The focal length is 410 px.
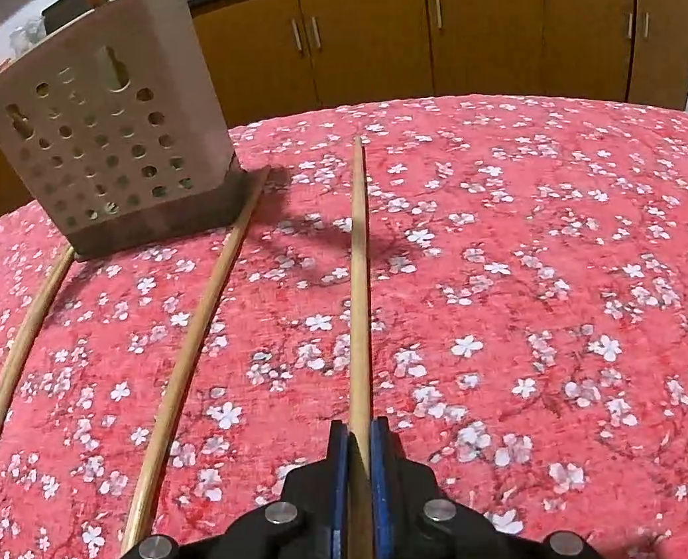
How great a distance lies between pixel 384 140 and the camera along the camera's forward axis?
0.901 feet

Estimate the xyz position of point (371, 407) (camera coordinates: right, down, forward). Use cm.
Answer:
(0.9, 4.3, 13.3)

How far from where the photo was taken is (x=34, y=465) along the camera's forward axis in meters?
0.137

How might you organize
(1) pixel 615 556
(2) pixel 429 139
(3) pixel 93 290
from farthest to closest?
(2) pixel 429 139
(3) pixel 93 290
(1) pixel 615 556

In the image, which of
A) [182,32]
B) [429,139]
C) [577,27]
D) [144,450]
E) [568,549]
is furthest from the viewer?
[577,27]

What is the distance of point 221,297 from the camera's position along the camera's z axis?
0.622 feet

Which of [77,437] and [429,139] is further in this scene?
[429,139]

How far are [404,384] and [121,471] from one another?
117 mm

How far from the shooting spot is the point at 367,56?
119.2cm

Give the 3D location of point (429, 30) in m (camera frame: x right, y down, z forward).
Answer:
(0.261, -0.813, 1.128)

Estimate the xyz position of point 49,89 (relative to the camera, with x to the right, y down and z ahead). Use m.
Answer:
(-0.153, -0.104, 0.155)

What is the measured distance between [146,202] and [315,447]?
0.576ft

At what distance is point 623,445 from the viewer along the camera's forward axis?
0.346 feet

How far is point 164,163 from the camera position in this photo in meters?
0.204

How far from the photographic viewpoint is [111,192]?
0.212 m

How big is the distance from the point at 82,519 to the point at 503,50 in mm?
1513

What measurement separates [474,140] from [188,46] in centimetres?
18.9

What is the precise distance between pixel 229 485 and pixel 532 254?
0.160 meters

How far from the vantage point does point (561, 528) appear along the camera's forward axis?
0.093 metres

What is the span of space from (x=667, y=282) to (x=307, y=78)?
130.2 cm

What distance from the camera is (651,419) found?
0.109 meters

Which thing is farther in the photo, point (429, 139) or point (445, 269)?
point (429, 139)

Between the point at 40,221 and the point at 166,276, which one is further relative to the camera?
the point at 40,221
